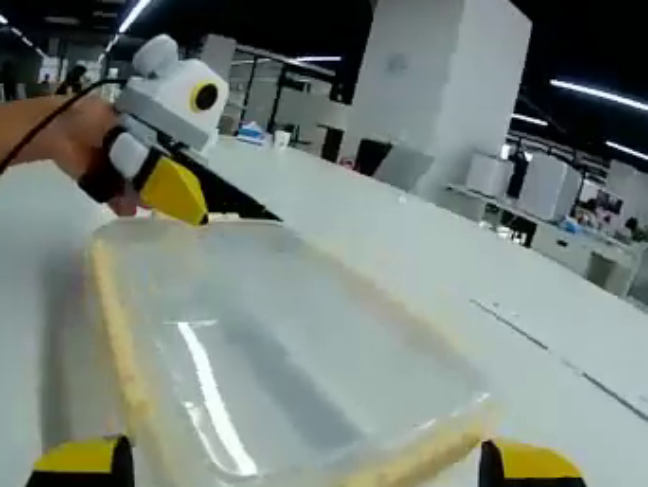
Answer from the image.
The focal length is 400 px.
Input: How far are the point at 273,154 and the white pillar located at 448,76 from each other, in millimetres? No need to be exact. Tell me briefly.
Output: About 2013 mm apart.
Input: quick check: the point at 273,154 or the white pillar located at 448,76 closer to cam? Tell me briefly.
Output: The point at 273,154, it seems.
Input: What is the distance between the point at 478,101 and the point at 190,118, measured point to point, in millimetres? No need to be exact. Tell me briefly.
Output: Somewhere around 3292 mm.
